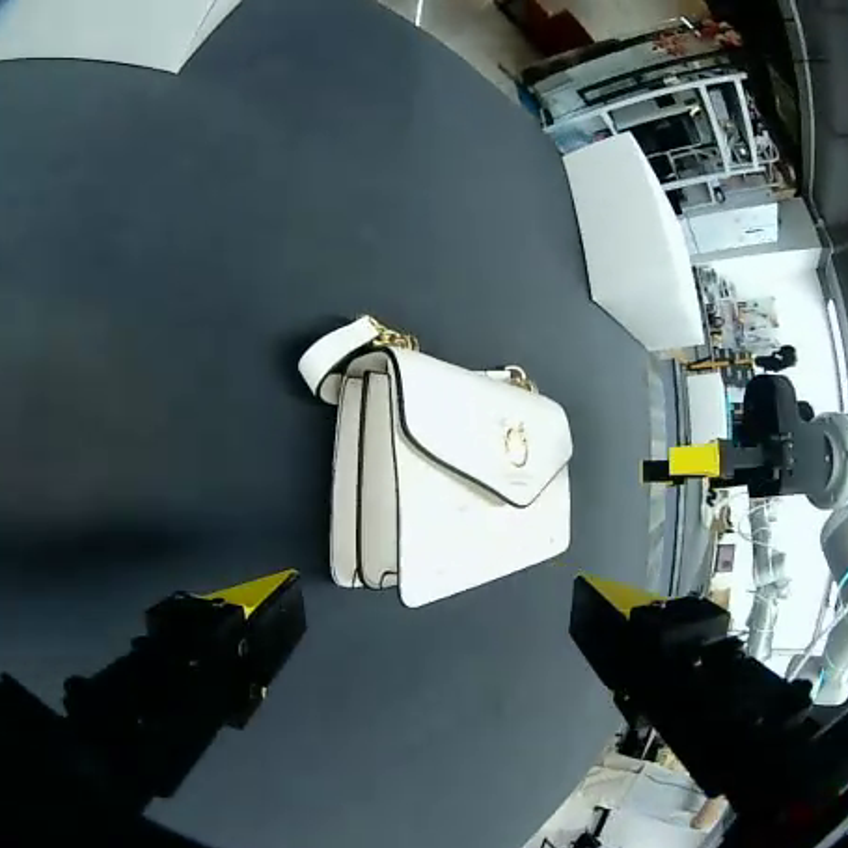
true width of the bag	13.7 cm
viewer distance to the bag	21.7 cm
